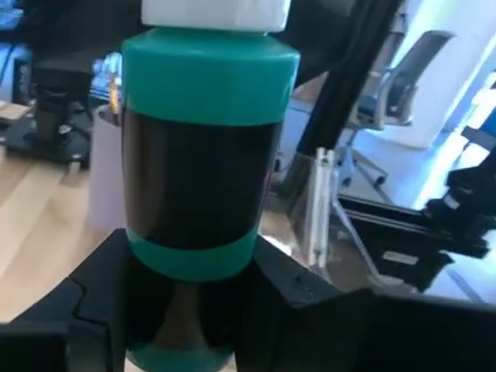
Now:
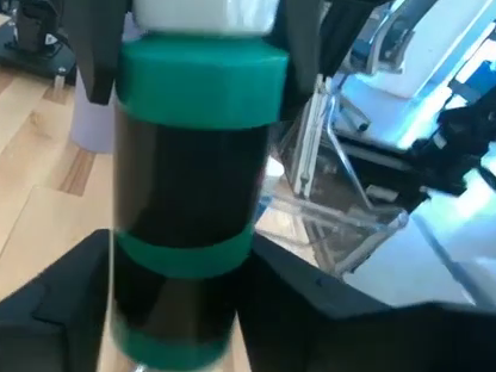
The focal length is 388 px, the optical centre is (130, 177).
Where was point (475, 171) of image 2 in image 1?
[494, 231]
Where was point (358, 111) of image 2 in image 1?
[373, 165]
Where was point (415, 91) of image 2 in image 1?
[429, 140]
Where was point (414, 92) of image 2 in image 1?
[428, 141]
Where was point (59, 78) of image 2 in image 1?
[74, 164]
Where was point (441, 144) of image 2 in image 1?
[454, 206]
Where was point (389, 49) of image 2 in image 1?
[394, 104]
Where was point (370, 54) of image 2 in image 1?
[376, 109]
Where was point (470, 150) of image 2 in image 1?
[483, 211]
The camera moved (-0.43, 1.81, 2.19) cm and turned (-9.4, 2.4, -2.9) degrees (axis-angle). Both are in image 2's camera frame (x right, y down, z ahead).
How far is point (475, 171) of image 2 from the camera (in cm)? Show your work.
In image 1: (494, 231)
Lens distortion: too large to triangulate
Depth by eye ≈ 53.1 cm
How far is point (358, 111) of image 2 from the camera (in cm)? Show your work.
In image 1: (373, 165)
Lens distortion: small
Corrected for the turn = (373, 165) rotated by (9.4, -2.4, 2.9) degrees = (356, 113)
Disparity in x = 356 - 358 = -2 px, too small to triangulate
Depth by eye ≈ 312.1 cm
